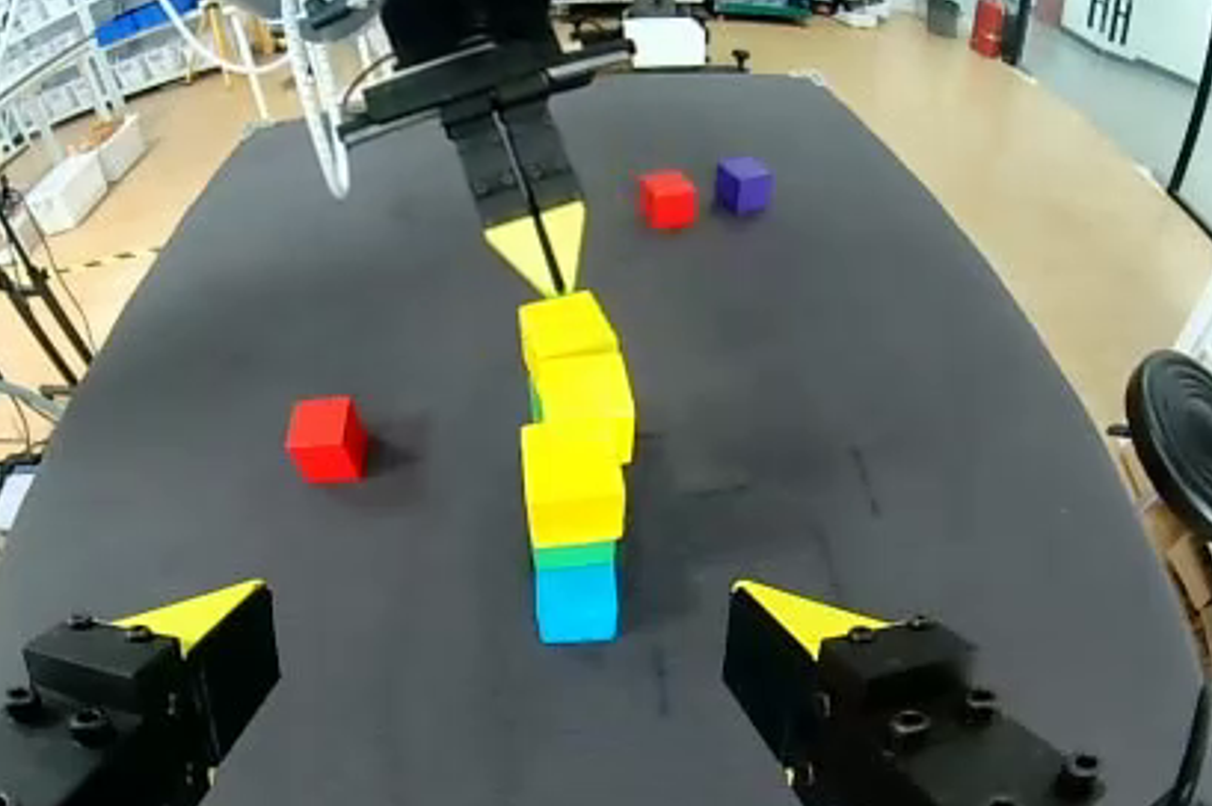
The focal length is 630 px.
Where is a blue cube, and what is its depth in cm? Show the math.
Location: (573, 594)
Opposite edges: (537, 601), (617, 601)
Size in the image = 617 - 537 = 80 px
True size ≈ 3.0 cm
Depth = focal length × true size / size in the image = 630 × 3.0 / 80 = 23.6 cm
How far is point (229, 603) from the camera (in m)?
0.093
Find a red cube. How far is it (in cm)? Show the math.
Location: (321, 431)
Opposite edges: (325, 398), (325, 481)
Size in the image = 481 - 398 = 83 px
True size ≈ 4.1 cm
Depth = focal length × true size / size in the image = 630 × 4.1 / 83 = 31.1 cm
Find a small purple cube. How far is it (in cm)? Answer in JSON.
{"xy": [745, 185], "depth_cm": 41.8}
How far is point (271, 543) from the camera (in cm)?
28.1
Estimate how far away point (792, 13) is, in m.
3.323
